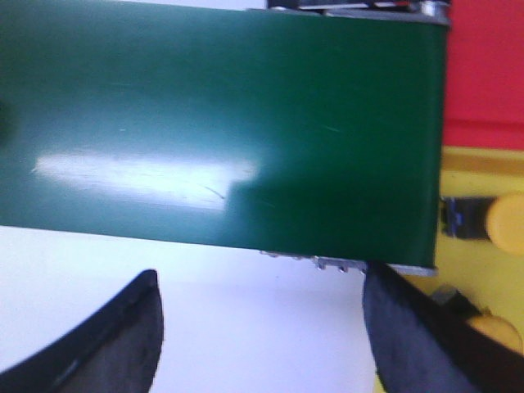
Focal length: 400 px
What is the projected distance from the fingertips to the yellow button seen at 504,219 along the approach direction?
Still 5.0 in.
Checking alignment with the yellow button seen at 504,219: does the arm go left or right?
Hmm, right.
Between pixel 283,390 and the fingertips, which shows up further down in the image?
Pixel 283,390 is further down in the image.
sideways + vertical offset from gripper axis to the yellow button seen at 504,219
The gripper should go 5.7 in to the right and 1.3 in down.
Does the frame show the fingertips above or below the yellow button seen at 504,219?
The fingertips appear below the yellow button seen at 504,219 in the frame.
